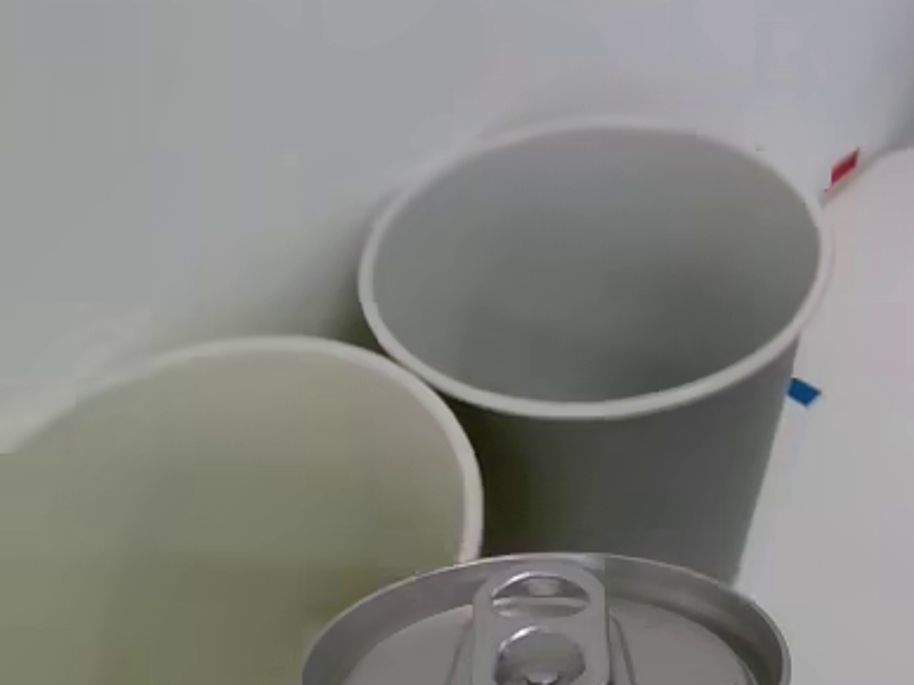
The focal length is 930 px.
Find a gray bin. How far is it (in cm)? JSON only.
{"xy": [603, 324], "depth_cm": 54.5}
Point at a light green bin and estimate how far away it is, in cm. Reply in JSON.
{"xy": [213, 572], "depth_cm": 45.6}
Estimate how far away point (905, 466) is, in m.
0.62
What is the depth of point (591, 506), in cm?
41.6
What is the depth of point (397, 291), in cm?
43.1
